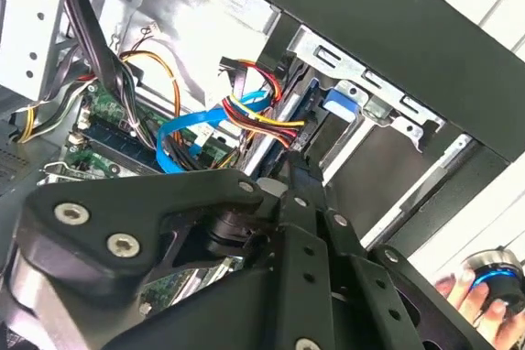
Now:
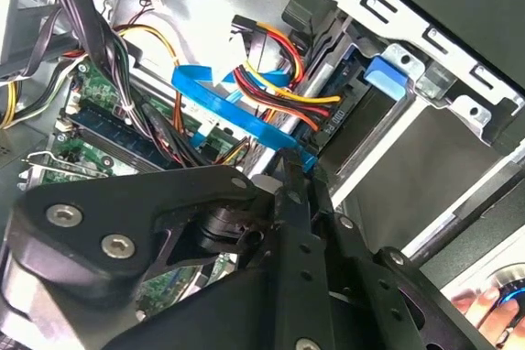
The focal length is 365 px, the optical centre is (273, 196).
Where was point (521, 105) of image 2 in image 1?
[442, 124]
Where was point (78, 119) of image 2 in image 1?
[89, 133]
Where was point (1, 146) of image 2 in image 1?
[21, 158]
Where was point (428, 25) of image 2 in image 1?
[365, 68]
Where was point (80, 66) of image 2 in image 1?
[89, 87]
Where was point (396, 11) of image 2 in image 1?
[340, 59]
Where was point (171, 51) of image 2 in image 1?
[170, 72]
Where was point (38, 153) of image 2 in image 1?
[53, 163]
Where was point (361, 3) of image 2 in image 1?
[314, 54]
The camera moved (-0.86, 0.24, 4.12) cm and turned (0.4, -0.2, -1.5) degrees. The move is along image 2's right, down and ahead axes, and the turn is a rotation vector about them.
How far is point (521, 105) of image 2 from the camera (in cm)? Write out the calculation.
Match in image 1: (442, 124)
Lens distortion: small
Corrected for the turn = (442, 124) rotated by (-0.4, 0.2, 1.5) degrees = (445, 131)
Parallax in x = 445 − 521 = -76 px
Pixels from centre = 445 − 273 = 172 px
Depth = (focal length × move right − pixels from centre × move ahead) ÷ parallax = (365 × (-0.86) − 172 × 4.12) ÷ (-76) = (-313.9 − 708.64) ÷ (-76) = -1022.54 ÷ (-76) = 13.5 cm
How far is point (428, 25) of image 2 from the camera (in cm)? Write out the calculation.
Match in image 1: (365, 68)
Lens distortion: small
Corrected for the turn = (365, 68) rotated by (-0.4, 0.2, 1.5) degrees = (369, 73)
Parallax in x = 369 − 428 = -59 px
Pixels from centre = 369 − 273 = 96 px
Depth = (focal length × move right − pixels from centre × move ahead) ÷ parallax = (365 × (-0.86) − 96 × 4.12) ÷ (-59) = (-313.9 − 395.52) ÷ (-59) = -709.42 ÷ (-59) = 12.0 cm
